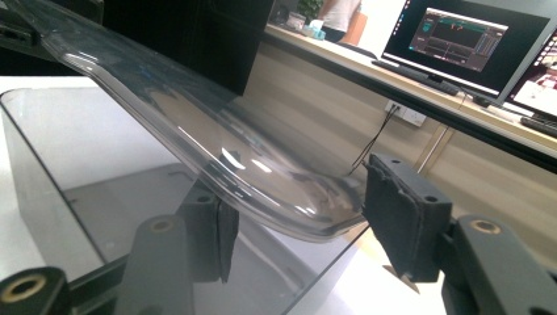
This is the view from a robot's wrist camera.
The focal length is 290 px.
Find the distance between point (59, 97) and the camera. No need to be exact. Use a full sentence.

From the viewpoint of this photo, point (59, 97) is 22 cm away.

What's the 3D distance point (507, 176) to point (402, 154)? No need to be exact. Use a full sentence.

Taking depth into account, point (507, 176) and point (402, 154) are 40 cm apart.

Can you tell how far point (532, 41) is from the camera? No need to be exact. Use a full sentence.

From the lens, point (532, 41) is about 123 cm away.

